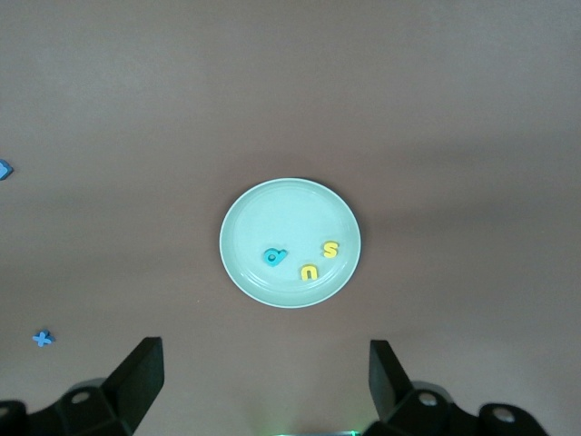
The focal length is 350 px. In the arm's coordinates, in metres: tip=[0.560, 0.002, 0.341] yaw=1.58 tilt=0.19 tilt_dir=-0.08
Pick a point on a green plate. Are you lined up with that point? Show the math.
Green plate: pixel (281, 213)
Spot straight below the gripper: (286, 189)
Error right in the image ≈ -0.006 m
Error up in the image ≈ -0.035 m
Image right, in the arm's axes = (cos(yaw), sin(yaw)) = (cos(1.58), sin(1.58)) = (-0.009, 1.000)
Image up, in the arm's axes = (-sin(yaw), cos(yaw)) = (-1.000, -0.009)
Move = error right × image right + error up × image up = -0.006 × (-0.009, 1.000) + (-0.035) × (-1.000, -0.009) = (0.035, -0.006) m
Goal = tip + move = (0.560, 0.002) + (0.035, -0.006) = (0.595, -0.004) m
Distance to move = √(0.035² + (-0.006)²) = 0.036 m
Lined up (within 0.02 m)? 0.036 ≥ 0.02, so no
